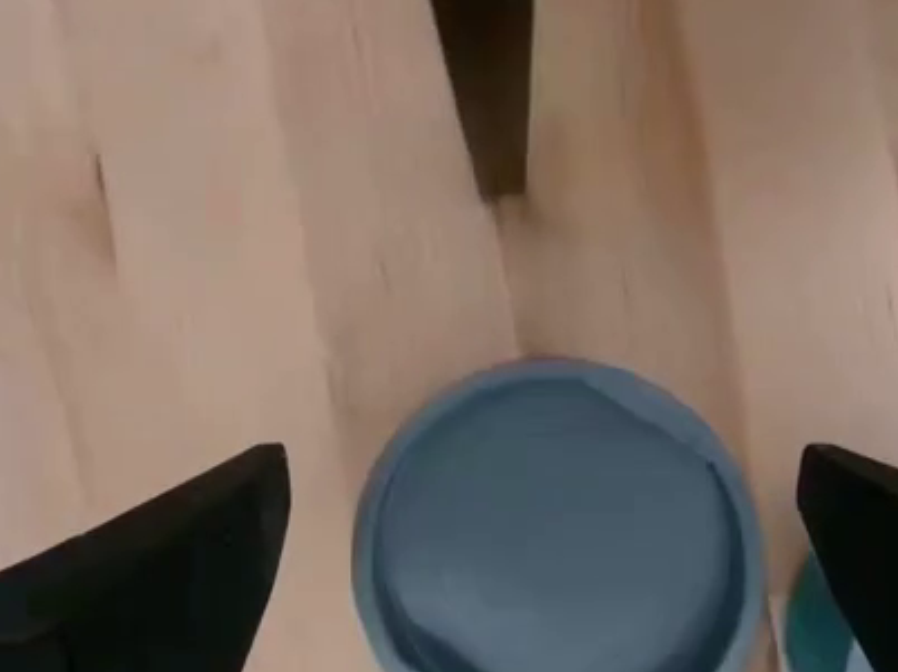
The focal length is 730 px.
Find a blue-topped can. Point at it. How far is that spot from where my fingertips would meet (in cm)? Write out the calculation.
Where the fingertips would meet: at (555, 468), depth ≈ 10.9 cm
Blue-topped can: at (557, 554), depth ≈ 12.0 cm
Forward = object depth - fingertip depth = 12.0 - 10.9 = 1.1 cm
Right of the fingertips ≈ 0.1 cm
Down from the fingertips ≈ 1.6 cm
Distance = √(forward² + right² + down²) = √(1.1² + 0.1² + 1.6²) = 1.9 cm
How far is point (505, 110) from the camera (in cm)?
16.6
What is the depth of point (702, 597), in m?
0.118
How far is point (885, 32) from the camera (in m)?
0.161
